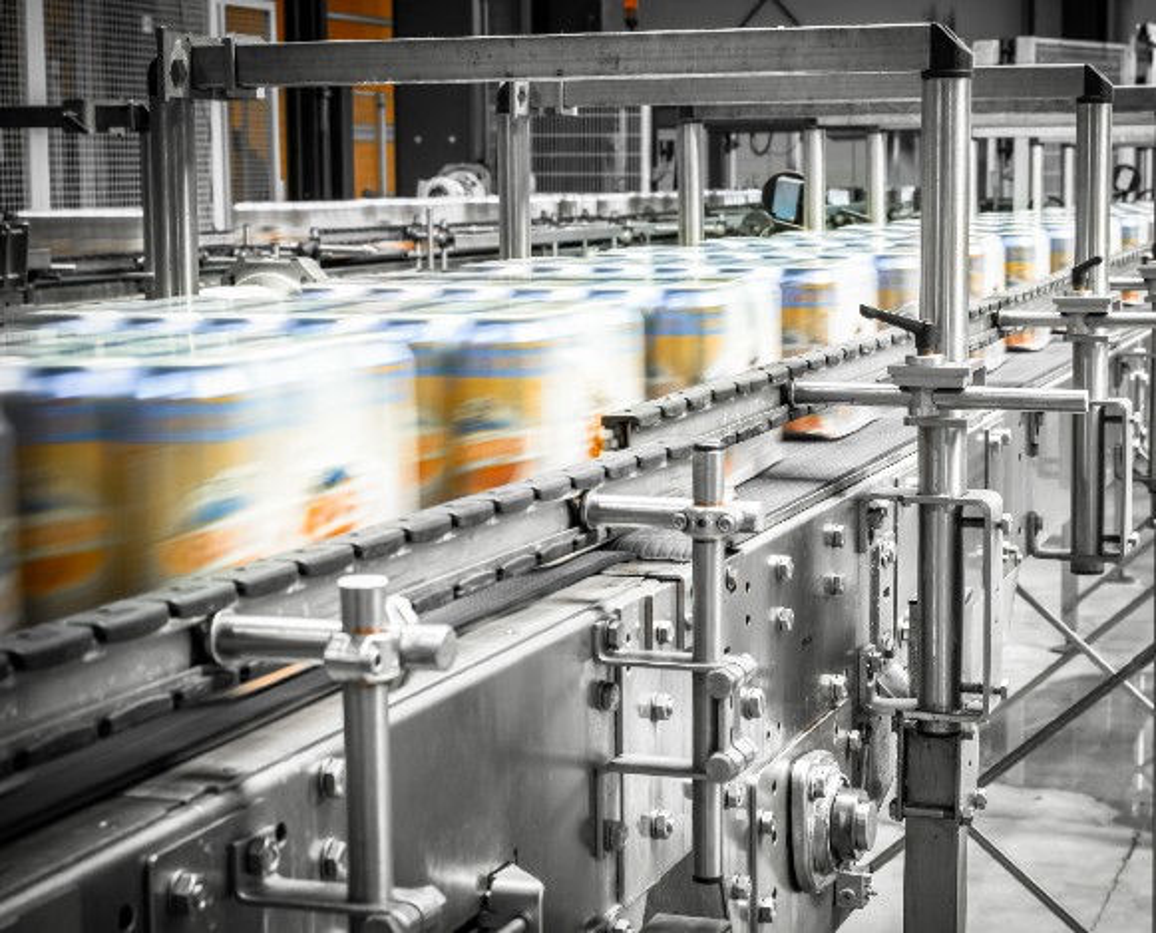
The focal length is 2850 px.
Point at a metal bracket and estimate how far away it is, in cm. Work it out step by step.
Position in the image: (989, 589)
Edges: (963, 496), (979, 721)
Apparent span = sqrt((979 - 963)**2 + (721 - 496)**2) = 226 px
True span ~ 19.6 cm
Distance from the camera = focal length * true span / apparent span = 2850 * 19.6 / 226 = 247.2 cm
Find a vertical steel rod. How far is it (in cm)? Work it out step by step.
Position in the image: (1095, 343)
Edges: (1087, 569), (1095, 104)
Apparent span = sqrt((1095 - 1087)**2 + (569 - 104)**2) = 465 px
True span ~ 55.2 cm
Distance from the camera = focal length * true span / apparent span = 2850 * 55.2 / 465 = 338.3 cm
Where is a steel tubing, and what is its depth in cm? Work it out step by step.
Position in the image: (707, 653)
Edges: (707, 880), (711, 442)
Apparent span = sqrt((711 - 707)**2 + (880 - 442)**2) = 438 px
True span ~ 30.1 cm
Distance from the camera = focal length * true span / apparent span = 2850 * 30.1 / 438 = 195.9 cm
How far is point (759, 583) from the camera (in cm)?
230.4
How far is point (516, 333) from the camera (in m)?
2.10
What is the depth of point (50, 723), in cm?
160.0
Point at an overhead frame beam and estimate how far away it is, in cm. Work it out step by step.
Position in the image: (568, 54)
Edges: (192, 66), (962, 48)
Apparent span = sqrt((962 - 192)**2 + (66 - 48)**2) = 770 px
True span ~ 61.8 cm
Distance from the camera = focal length * true span / apparent span = 2850 * 61.8 / 770 = 228.7 cm
